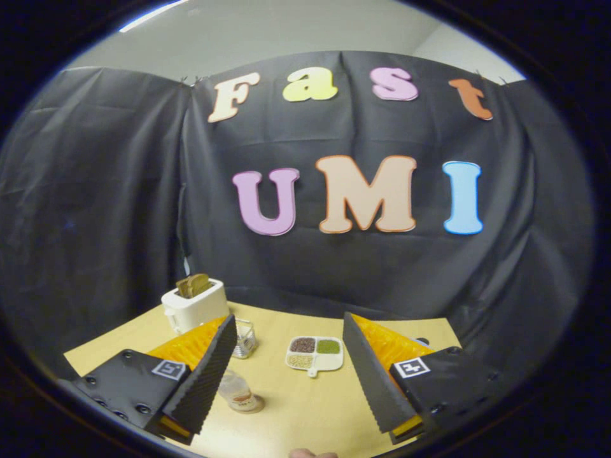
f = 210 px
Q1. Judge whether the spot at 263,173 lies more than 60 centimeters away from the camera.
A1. yes

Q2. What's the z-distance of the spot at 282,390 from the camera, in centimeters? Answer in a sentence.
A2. From where the picture was taken, the spot at 282,390 is about 34.1 centimeters away.

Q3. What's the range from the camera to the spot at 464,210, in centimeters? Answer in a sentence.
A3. The z-distance from the camera to the spot at 464,210 is 58.9 centimeters.

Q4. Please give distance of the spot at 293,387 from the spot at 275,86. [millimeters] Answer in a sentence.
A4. The estimated distance from the spot at 275,86 to the spot at 293,387 is 1244 millimeters.

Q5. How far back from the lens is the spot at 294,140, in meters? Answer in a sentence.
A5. The distance from the camera to the spot at 294,140 is 0.757 meters.

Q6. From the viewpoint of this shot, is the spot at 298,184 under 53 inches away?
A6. yes

